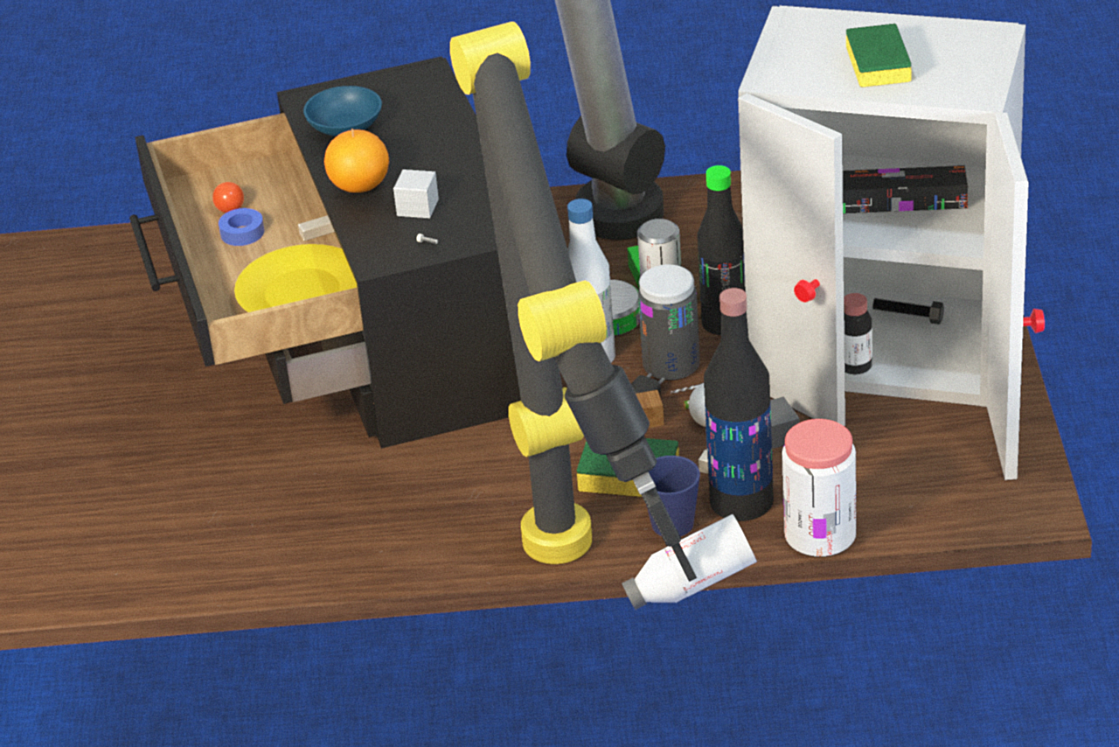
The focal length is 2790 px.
Tell me the distance from the viewpoint to point (449, 428). Use meters.
=> approximately 3.45 metres
How much distance separates the camera from point (1106, 87) in meters?
=> approximately 5.59 metres
Along the viewing direction, how far away is the sponge at (878, 55) in meters?
=> approximately 3.23 metres
Depth-wise, how much farther is point (1096, 633) than the box at (905, 189) in meters?
=> approximately 1.00 metres
What's the distance from my viewpoint to the plate at (293, 276) in meters?
=> approximately 3.43 metres
Camera-to-point (754, 71) range in meters?
=> approximately 3.27 metres
